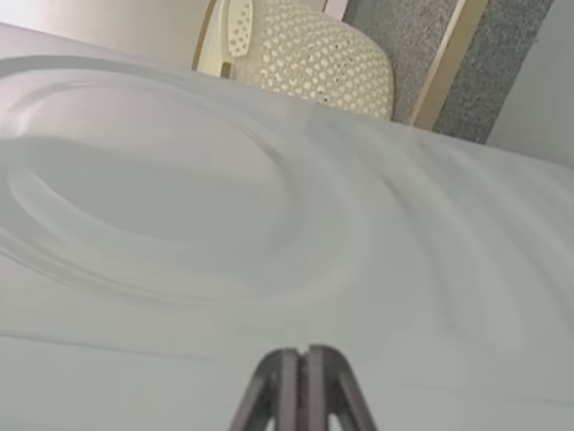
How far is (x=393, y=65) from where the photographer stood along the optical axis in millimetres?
1033

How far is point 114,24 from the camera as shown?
1.21 meters

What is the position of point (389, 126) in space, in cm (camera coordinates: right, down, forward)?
(9.7, -8.3, 69.2)

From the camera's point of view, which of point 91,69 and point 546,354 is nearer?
point 546,354

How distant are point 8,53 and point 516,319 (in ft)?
1.31

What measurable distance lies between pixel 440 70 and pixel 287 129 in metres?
0.42

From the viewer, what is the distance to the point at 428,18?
968mm

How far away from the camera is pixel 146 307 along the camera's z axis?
1.107 feet

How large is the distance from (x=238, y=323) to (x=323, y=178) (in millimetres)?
206

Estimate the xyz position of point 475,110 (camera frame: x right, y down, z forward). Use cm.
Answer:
(25.5, -14.1, 98.4)

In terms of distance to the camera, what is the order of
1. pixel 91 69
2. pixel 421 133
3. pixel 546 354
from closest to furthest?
pixel 546 354 < pixel 91 69 < pixel 421 133

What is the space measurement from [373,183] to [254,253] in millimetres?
177

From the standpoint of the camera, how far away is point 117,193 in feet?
1.37

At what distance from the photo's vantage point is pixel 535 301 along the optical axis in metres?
0.48

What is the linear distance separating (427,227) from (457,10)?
1.579ft

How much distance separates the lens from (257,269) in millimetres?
398

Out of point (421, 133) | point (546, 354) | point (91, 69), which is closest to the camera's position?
point (546, 354)

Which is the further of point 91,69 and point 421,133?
point 421,133

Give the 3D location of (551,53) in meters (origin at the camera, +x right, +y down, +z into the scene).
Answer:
(0.329, -0.200, 0.905)

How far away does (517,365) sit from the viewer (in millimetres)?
404

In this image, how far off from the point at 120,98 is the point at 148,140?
6.0 centimetres

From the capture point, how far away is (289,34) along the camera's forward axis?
937 millimetres
